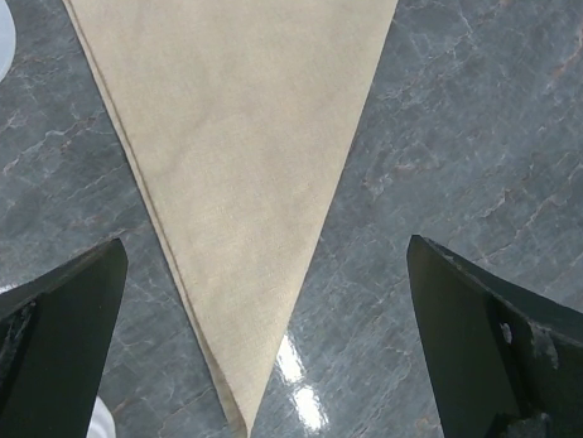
the spot at (335, 92) range from camera: 421 millimetres
the spot at (215, 390) distance from lens: 379 millimetres
line length the spot at (275, 133) to the spot at (292, 106): 27 millimetres
the spot at (547, 191) observed depth: 516 millimetres
the spot at (28, 96) range from camera: 329 millimetres
the spot at (275, 133) distance from lens: 399 millimetres
